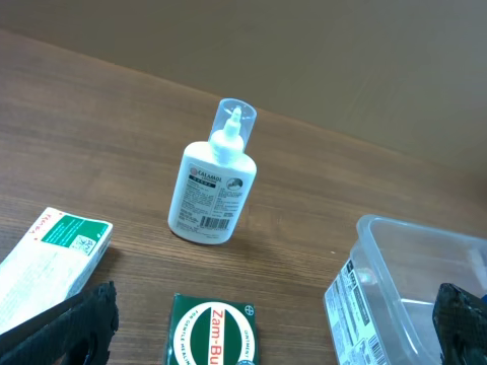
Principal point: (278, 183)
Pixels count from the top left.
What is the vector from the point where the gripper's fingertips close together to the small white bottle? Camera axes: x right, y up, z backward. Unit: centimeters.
[-4.8, 4.2, -16.9]
